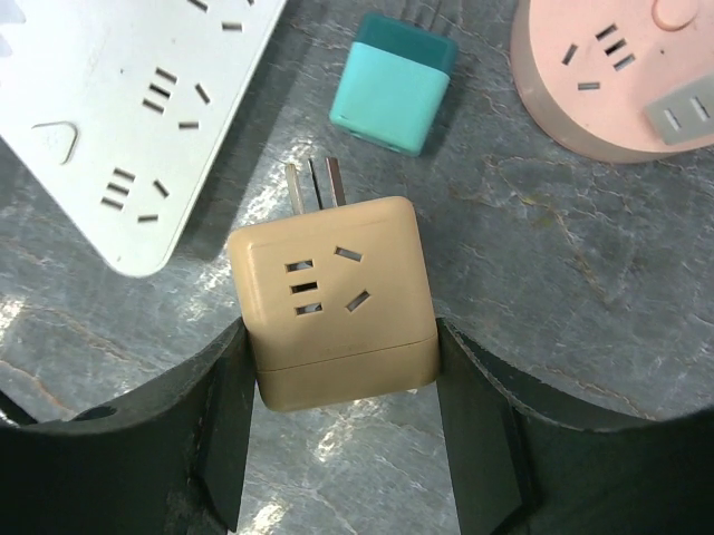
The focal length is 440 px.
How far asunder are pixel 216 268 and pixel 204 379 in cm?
12.8

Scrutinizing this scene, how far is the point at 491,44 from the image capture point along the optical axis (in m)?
0.189

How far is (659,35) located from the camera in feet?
0.507

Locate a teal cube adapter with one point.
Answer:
(393, 84)

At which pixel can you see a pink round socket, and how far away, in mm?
(614, 78), 158 mm

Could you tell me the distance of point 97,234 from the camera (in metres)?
0.182

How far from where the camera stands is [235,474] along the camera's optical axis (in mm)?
115

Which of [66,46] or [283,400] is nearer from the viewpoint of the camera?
[283,400]

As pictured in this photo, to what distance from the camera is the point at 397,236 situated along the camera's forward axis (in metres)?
0.124

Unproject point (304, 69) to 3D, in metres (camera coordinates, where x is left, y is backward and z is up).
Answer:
(0.023, -0.200, 0.092)

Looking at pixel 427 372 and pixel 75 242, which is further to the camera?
pixel 75 242

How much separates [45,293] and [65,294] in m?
0.012

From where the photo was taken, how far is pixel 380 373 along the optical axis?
0.126 m

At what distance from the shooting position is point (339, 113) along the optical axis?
0.570 ft

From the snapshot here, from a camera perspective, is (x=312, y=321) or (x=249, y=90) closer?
(x=312, y=321)

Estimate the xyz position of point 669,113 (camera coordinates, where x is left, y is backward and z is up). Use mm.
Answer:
(-101, -139, 50)

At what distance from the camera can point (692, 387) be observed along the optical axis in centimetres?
19.5

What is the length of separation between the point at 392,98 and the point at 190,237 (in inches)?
4.63

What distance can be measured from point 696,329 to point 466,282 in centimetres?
10.3
